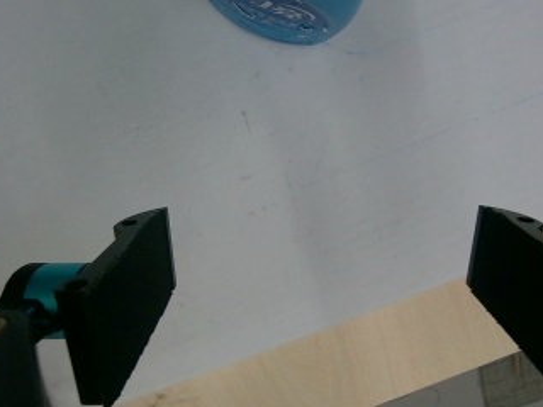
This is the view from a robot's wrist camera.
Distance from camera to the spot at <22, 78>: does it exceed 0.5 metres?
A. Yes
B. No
B
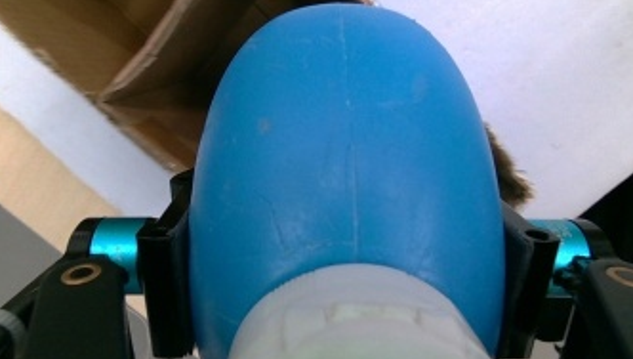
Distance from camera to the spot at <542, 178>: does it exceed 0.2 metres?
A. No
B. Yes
B
